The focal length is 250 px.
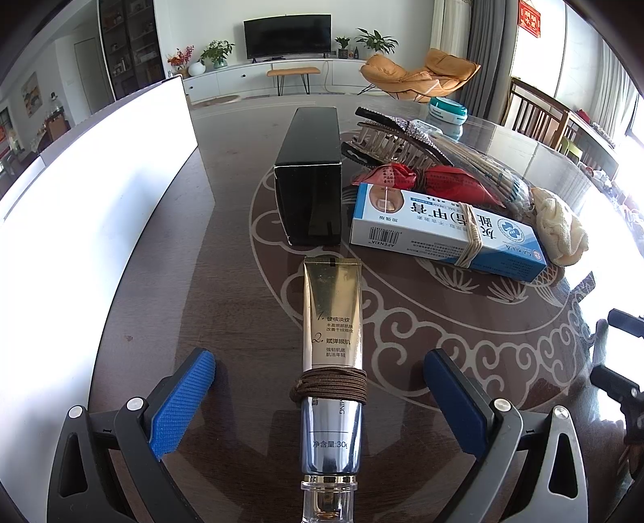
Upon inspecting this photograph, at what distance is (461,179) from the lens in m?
0.162

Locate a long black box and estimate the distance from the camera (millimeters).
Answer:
(311, 169), 113 millimeters

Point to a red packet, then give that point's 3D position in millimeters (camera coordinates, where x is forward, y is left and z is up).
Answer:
(430,181), at (174, -83, 63)

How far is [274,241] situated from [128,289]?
0.365ft

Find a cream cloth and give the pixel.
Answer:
[560, 229]

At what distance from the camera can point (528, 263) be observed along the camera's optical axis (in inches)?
4.89

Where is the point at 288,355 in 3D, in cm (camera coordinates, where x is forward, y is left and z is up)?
(11.3, 1.6, -4.5)

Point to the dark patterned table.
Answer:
(425, 335)

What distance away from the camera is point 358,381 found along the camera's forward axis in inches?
3.50

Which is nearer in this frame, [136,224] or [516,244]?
[516,244]

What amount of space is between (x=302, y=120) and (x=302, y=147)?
0.045 metres

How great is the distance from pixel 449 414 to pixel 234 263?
0.459ft

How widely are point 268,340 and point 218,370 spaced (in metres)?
0.030

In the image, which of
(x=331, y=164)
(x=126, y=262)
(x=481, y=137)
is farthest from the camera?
(x=481, y=137)

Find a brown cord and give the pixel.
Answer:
(329, 385)

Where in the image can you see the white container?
(100, 193)

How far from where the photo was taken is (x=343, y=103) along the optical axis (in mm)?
370

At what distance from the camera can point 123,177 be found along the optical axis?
128 mm

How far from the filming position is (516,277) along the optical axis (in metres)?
0.137

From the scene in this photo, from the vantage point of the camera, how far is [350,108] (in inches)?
13.73

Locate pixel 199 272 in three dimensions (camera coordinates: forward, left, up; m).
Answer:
(0.145, 0.078, -0.006)

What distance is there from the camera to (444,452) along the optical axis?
0.079 meters

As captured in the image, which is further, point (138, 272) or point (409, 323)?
point (138, 272)
